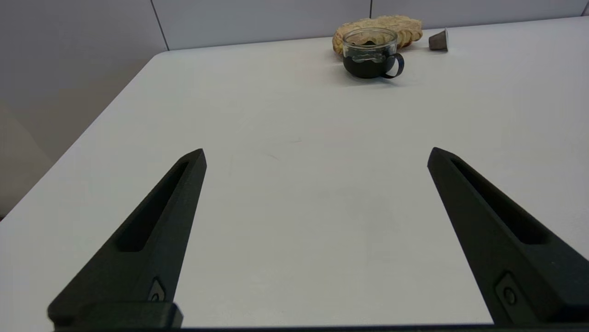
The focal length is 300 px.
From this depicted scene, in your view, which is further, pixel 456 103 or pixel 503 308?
pixel 456 103

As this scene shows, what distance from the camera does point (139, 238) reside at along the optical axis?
0.082 metres

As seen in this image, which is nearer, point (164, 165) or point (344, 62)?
point (164, 165)

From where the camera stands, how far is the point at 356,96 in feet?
1.309

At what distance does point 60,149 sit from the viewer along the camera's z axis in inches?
30.22

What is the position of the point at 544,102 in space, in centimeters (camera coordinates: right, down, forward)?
(29.4, -8.1, 35.2)

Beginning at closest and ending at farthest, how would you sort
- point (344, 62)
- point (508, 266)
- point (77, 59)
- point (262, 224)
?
point (508, 266) → point (262, 224) → point (344, 62) → point (77, 59)

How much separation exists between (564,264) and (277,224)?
7.77 inches

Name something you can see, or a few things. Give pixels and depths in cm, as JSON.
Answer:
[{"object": "cup", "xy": [372, 53], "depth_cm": 40.0}, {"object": "bread", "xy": [405, 26], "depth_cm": 47.4}]

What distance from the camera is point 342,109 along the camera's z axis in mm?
377

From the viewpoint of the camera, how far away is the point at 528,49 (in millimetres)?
470

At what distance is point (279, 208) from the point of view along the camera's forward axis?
261 millimetres

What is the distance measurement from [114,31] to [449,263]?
68.3cm

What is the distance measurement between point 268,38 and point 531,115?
45.8cm

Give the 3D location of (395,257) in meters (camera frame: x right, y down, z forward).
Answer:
(0.071, 0.063, 0.215)

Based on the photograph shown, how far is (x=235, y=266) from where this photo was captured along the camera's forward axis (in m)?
0.221

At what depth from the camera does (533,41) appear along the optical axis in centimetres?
49.1

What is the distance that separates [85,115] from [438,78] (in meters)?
0.759
